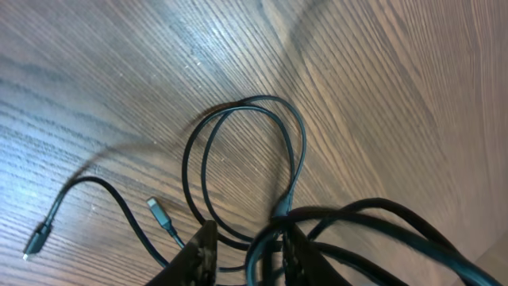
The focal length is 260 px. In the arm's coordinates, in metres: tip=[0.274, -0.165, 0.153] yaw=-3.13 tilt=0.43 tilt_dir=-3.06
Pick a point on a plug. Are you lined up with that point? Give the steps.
Plug: at (41, 233)
Where the gripper would land: (177, 111)
Error right in the picture ≈ -0.128 m
Error up in the picture ≈ -0.098 m
Picture right, in the arm's axes = (cos(yaw), sin(yaw)) = (cos(-3.13), sin(-3.13)) = (-1.000, -0.012)
Picture up, in the arm's axes = (-sin(yaw), cos(yaw)) = (0.012, -1.000)
Move = error right × picture right + error up × picture up = -0.128 × (-1.000, -0.012) + (-0.098) × (0.012, -1.000) = (0.127, 0.100) m
New position = tip + move = (0.274, -0.165) + (0.127, 0.100) = (0.401, -0.065) m
Length of the move = √(0.127² + 0.100²) = 0.162 m
Lined up (within 0.02 m)? 0.162 ≥ 0.02, so no
